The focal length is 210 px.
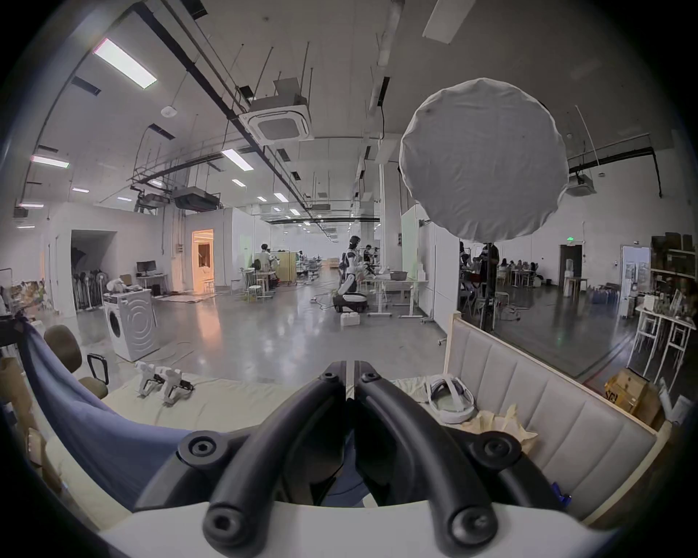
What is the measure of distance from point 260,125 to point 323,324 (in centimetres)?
355.4

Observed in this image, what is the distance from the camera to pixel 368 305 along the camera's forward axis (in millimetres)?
4575

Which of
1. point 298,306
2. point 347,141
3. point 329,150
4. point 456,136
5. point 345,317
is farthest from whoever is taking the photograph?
point 329,150

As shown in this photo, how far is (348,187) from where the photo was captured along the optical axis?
778.6 centimetres

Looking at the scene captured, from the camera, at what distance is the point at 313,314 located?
4344 mm

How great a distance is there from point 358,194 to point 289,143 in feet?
10.722

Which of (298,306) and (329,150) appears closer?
(298,306)

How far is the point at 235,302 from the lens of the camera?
17.007 ft

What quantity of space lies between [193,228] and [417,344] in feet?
27.023

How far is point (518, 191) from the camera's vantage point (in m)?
0.685

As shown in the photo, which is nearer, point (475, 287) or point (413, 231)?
point (475, 287)

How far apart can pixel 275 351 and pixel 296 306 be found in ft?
8.316

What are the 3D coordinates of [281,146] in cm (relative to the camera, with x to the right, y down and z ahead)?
(-243.0, -477.0, 621.3)

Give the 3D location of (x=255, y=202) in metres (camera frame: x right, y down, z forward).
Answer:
(-3.630, -3.009, 7.176)

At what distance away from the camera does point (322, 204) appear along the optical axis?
767.2cm

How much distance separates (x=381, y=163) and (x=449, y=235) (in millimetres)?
3190

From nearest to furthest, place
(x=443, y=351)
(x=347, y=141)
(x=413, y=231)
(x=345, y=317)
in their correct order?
1. (x=443, y=351)
2. (x=345, y=317)
3. (x=413, y=231)
4. (x=347, y=141)

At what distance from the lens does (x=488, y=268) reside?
3.983 ft

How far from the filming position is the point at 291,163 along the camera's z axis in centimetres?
721.4

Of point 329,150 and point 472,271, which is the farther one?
point 329,150

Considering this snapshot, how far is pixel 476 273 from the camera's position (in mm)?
3428

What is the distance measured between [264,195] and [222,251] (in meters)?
2.685

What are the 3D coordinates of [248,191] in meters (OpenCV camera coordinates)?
(-3.942, -3.457, 7.067)
